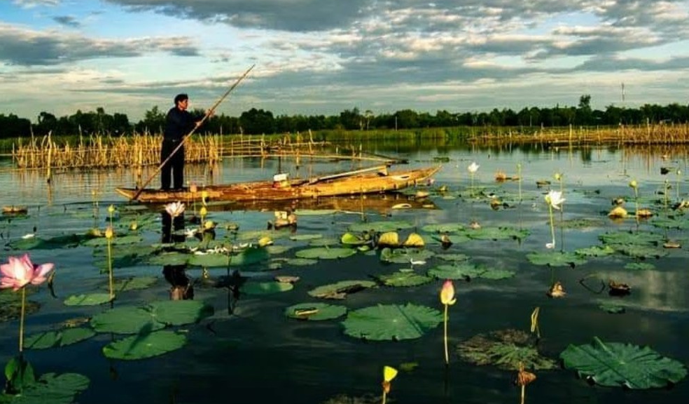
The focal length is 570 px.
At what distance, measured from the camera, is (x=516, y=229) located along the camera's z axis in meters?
7.72

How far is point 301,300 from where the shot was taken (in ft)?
15.8

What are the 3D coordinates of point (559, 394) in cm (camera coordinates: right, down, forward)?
(113, 101, 300)

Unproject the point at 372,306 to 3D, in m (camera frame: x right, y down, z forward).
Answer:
(0.21, 0.79, 4.32)

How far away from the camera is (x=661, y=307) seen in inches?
174

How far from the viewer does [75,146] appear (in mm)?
37467

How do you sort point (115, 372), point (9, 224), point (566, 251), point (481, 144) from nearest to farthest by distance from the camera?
point (115, 372) < point (566, 251) < point (9, 224) < point (481, 144)

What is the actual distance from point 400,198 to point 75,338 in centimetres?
896

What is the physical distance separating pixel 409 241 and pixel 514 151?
114ft

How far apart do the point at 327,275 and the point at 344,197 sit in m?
6.80

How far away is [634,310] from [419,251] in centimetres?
246

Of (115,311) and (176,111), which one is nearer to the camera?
(115,311)

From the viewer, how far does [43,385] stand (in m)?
3.07

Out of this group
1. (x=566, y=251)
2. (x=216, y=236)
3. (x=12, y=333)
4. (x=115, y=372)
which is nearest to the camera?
(x=115, y=372)

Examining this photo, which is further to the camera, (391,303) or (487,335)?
(391,303)

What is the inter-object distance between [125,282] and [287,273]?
1527mm

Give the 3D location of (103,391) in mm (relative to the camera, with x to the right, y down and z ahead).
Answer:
(-1325, 1039, 3137)

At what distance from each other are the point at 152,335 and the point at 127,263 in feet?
8.57

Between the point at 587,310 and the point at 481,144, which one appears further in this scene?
the point at 481,144

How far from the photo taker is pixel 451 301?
3.00m

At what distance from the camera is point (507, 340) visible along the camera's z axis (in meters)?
3.78

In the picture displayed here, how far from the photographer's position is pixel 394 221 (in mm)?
8333

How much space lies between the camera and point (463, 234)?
7356mm
